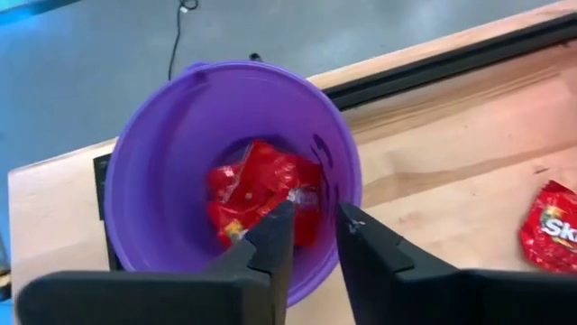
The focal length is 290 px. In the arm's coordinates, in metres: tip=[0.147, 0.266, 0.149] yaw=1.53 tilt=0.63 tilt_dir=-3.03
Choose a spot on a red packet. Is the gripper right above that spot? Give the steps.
Red packet: pixel (547, 234)
Going straight down, the gripper lands at: (321, 234)
Error right in the picture ≈ 0.185 m
Error up in the picture ≈ -0.001 m
Picture right, in the arm's axes = (cos(yaw), sin(yaw)) = (cos(1.53), sin(1.53)) = (0.041, 0.999)
Picture up, in the arm's axes = (-sin(yaw), cos(yaw)) = (-0.999, 0.041)
Move = error right × picture right + error up × picture up = 0.185 × (0.041, 0.999) + (-0.001) × (-0.999, 0.041) = (0.009, 0.185) m
Goal = tip + move = (0.147, 0.266) + (0.009, 0.185) = (0.156, 0.451) m
Length of the move = √(0.009² + 0.185²) = 0.185 m
Lined up (within 0.02 m)? 0.185 ≥ 0.02, so no
